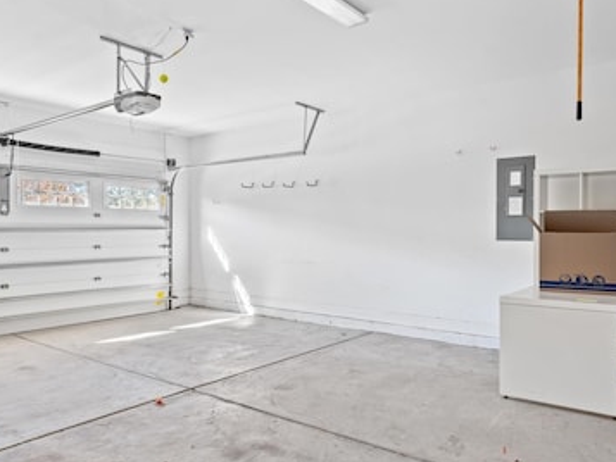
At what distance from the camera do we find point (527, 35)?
12.5 ft

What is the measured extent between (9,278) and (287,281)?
132 inches

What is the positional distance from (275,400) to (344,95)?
3.54 metres

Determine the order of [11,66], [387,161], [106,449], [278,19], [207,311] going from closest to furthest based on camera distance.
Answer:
[106,449], [278,19], [11,66], [387,161], [207,311]

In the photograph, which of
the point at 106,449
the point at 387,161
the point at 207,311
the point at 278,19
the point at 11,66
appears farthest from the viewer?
the point at 207,311

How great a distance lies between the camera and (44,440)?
112 inches

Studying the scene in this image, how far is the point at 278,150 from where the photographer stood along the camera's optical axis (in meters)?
6.77

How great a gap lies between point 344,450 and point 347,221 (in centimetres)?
365

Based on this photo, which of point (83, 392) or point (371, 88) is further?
point (371, 88)

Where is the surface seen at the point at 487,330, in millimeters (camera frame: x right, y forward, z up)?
(1848, 5017, -1022)

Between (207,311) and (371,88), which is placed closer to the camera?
(371,88)

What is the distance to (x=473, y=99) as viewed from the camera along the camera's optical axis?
5.13 m

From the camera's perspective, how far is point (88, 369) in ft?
14.1

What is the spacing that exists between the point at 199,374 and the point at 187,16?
2.83 meters

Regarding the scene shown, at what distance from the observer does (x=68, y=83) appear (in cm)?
503

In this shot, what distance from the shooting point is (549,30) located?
3.71 m

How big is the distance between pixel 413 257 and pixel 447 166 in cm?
108

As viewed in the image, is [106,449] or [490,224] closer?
[106,449]

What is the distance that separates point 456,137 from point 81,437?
14.4ft

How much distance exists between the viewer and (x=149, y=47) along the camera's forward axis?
4055 mm

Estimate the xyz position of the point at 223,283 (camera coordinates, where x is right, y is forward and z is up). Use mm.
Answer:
(-1296, 7461, -807)

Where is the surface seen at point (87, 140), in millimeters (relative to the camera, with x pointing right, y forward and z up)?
(-2954, 6513, 1211)

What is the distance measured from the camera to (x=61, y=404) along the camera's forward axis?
344 cm
